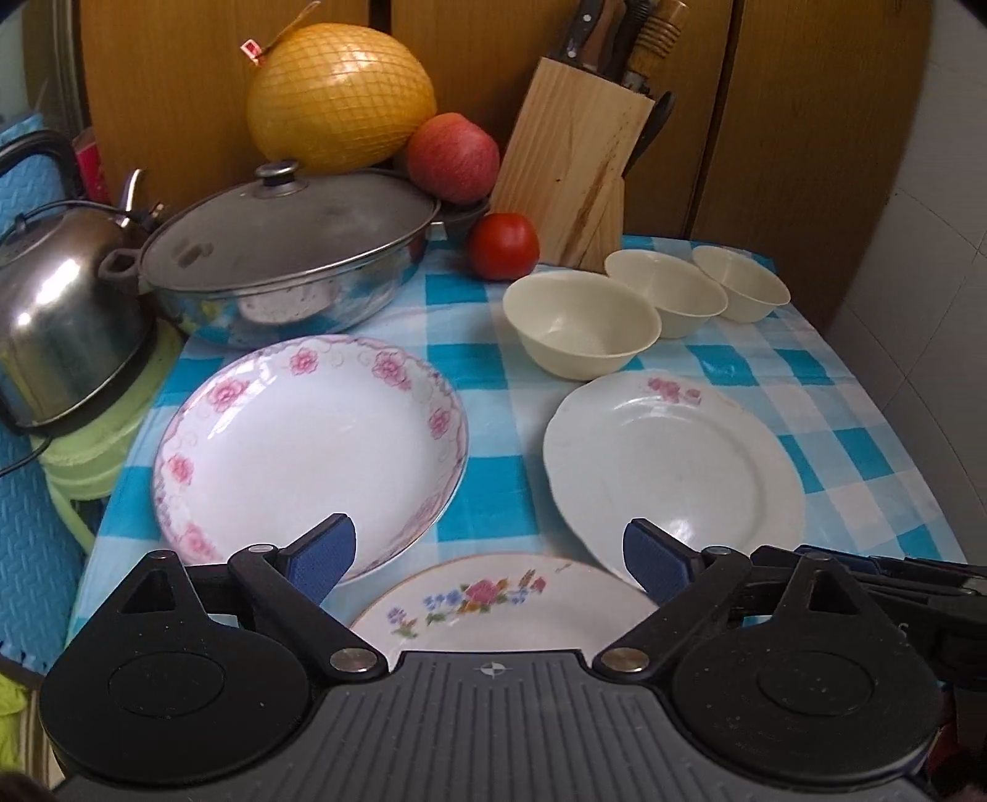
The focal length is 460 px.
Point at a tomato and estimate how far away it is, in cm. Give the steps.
Pixel: (503, 247)
Edge pixels: (466, 247), (539, 247)
Span in the image = 539 - 466 = 73 px
Physical span ≈ 6.8 cm
Depth = focal length · physical span / span in the image = 460 · 6.8 / 73 = 42.8 cm
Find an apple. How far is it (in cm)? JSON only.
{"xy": [453, 158], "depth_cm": 33.2}
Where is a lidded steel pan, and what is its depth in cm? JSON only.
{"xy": [284, 247], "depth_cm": 28.0}
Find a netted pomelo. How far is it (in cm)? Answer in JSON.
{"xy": [340, 99], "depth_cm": 27.7}
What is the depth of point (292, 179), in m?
0.324
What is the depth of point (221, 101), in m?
0.356
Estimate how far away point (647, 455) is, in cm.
28.3
